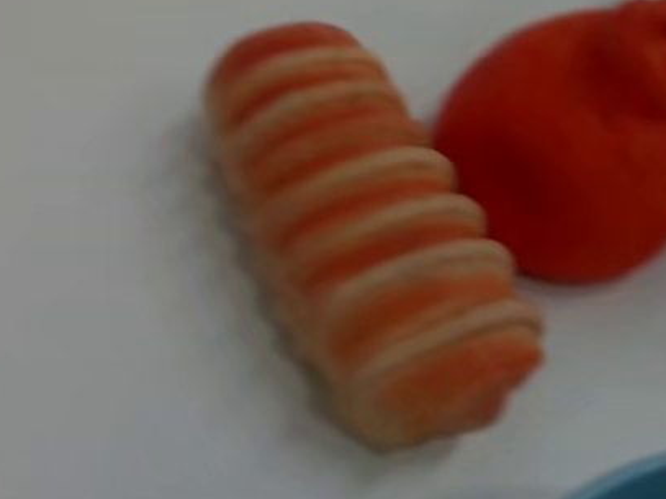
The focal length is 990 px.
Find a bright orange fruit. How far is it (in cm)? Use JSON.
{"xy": [585, 134], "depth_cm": 27.7}
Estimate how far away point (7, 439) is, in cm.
26.3
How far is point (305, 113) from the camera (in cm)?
28.5
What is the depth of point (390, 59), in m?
0.361
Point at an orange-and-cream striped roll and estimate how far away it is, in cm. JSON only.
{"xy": [372, 231], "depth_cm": 26.3}
